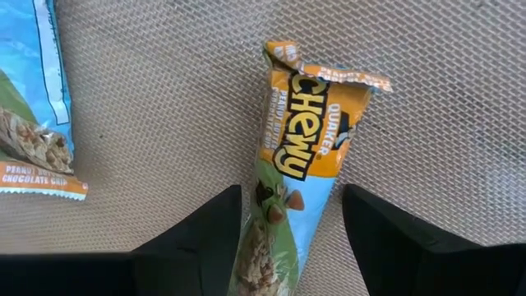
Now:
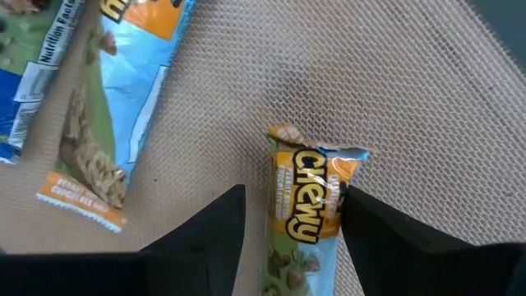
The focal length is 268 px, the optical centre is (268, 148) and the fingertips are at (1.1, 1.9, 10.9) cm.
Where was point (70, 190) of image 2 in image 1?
[21, 174]
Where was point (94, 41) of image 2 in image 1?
out of view
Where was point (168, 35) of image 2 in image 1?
out of view
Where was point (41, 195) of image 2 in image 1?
out of view
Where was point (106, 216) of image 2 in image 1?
[67, 188]
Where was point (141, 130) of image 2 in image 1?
[58, 85]
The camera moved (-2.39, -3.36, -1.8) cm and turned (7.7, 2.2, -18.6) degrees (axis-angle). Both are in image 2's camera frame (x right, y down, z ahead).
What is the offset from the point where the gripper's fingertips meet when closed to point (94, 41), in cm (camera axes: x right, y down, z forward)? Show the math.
Same point in image 1: out of view, so can't triangulate
Depth ~ 9.5 cm
Right of the camera = (x - centre x) * depth / focal length = (94 - 268) * 9.5 / 268 = -6.2 cm
Down from the camera = (y - centre y) * depth / focal length = (41 - 148) * 9.5 / 268 = -3.8 cm
From the fingertips = (right, down, depth) - fingertips = (-6.2, -3.8, 9.5) - (1.1, 1.9, 10.9) = (-7.3, -5.7, -1.4) cm
If I closed now, would that point be between the fingertips? no
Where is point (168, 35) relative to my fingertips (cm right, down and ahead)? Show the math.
Same point in image 1: out of view, so can't triangulate
Depth ~ 9.8 cm
Right of the camera = (x - centre x) * depth / focal length = (168 - 268) * 9.8 / 268 = -3.7 cm
Down from the camera = (y - centre y) * depth / focal length = (35 - 148) * 9.8 / 268 = -4.1 cm
From the fingertips = (right, down, depth) - fingertips = (-3.7, -4.1, 9.8) - (1.1, 1.9, 10.9) = (-4.8, -6.0, -1.1) cm
If I closed now, would that point be between the fingertips? no
